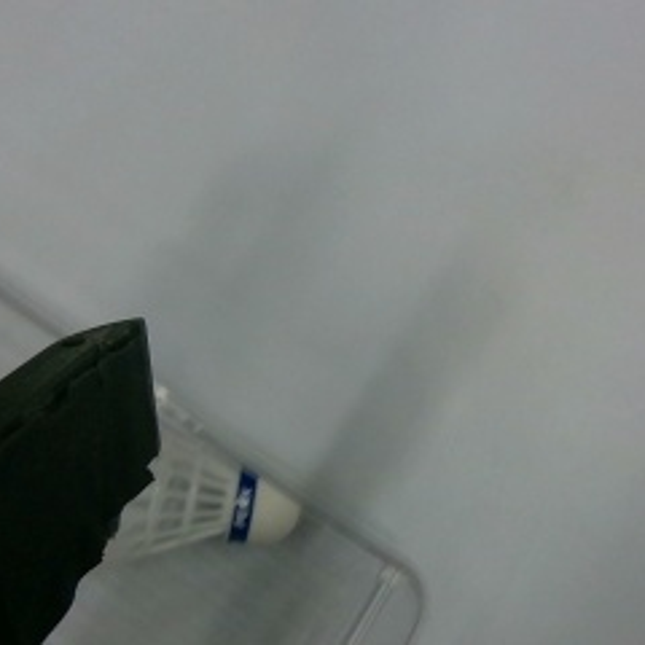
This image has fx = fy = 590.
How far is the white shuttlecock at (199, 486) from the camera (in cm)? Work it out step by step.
Actual size ~ 3.8 cm
Edge pixels: (194, 433), (204, 538)
Size in pixels = sqrt((204 - 194)**2 + (538 - 433)**2) = 105 px
Distance from the camera = focal length * actual size / size in pixels = 590 * 3.8 / 105 = 21.4 cm
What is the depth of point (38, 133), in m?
0.247
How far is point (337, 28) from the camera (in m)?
0.266
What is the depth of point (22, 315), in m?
0.229
